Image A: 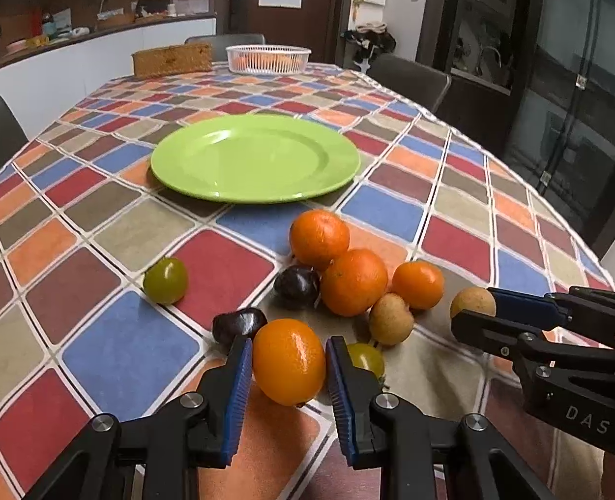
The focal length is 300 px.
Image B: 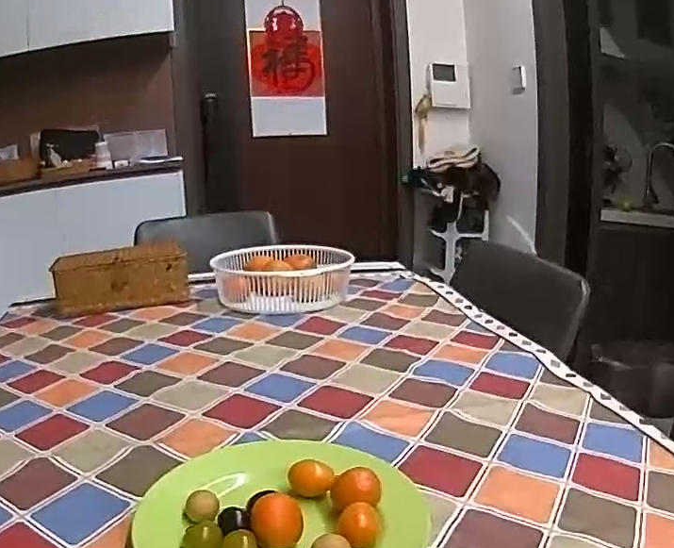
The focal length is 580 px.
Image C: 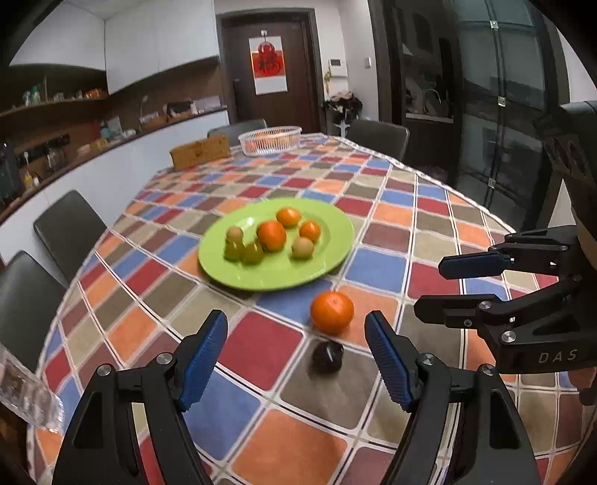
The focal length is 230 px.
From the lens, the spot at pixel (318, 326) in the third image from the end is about 17 centimeters away.
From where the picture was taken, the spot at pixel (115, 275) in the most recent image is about 31 centimeters away.
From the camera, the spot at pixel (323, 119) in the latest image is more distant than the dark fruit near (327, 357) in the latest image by 191 centimeters.
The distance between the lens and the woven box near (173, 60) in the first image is 73 centimeters.
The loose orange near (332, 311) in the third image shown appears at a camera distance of 19 centimeters.
